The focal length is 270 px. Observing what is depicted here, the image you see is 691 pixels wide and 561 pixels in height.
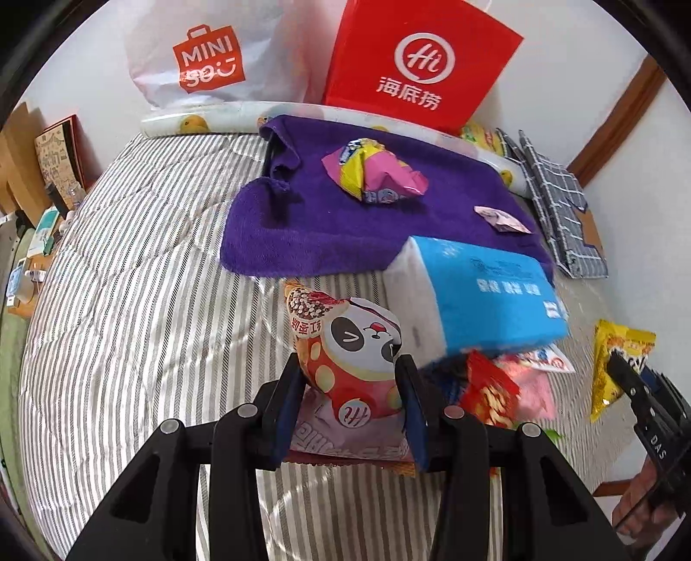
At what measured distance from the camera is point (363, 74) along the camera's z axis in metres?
0.28

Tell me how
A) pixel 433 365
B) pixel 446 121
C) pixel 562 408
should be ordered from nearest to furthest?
pixel 433 365 → pixel 562 408 → pixel 446 121

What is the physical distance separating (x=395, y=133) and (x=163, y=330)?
347mm

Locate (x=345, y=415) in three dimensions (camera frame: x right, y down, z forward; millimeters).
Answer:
(-2, 44, 90)

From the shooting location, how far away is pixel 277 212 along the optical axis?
0.21 metres

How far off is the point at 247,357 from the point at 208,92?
0.33 metres

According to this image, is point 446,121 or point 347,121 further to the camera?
point 446,121

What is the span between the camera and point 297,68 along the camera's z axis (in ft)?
0.85

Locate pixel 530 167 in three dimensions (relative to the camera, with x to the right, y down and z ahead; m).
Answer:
(0.335, -0.236, 0.372)

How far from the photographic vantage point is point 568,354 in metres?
0.25

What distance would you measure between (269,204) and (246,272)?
0.182 ft

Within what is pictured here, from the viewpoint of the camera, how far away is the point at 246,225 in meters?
0.17

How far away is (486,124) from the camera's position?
435mm

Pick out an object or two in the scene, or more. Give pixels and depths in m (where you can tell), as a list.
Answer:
- purple towel [336,229]
- small pink wrapper [501,220]: 0.287 m
- striped bed cover [129,302]: 0.152 m
- panda-print snack bag [350,350]: 0.097 m
- crumpled pink-and-yellow packet [376,173]: 0.217 m

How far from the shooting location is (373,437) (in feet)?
0.30

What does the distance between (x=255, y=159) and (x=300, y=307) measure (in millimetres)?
240

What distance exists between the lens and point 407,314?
0.18m

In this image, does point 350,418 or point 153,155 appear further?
point 153,155
